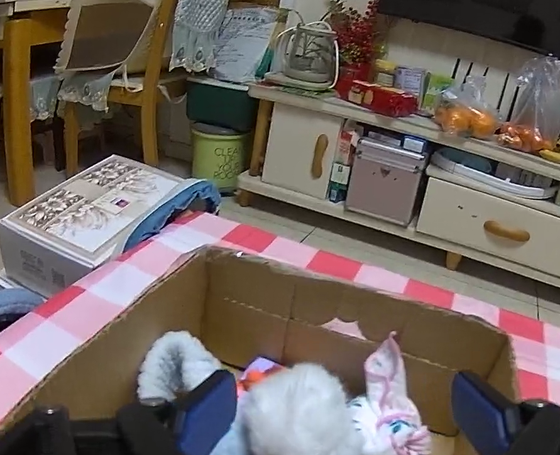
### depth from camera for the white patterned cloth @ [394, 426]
Looks like 24.7 centimeters.

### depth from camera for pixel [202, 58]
Looks like 152.5 centimeters.

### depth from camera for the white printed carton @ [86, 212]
Looks like 55.0 centimeters.

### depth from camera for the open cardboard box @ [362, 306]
Looks like 28.5 centimeters.

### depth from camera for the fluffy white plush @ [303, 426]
Looks like 20.3 centimeters.

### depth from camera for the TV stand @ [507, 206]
Looks like 120.2 centimeters.

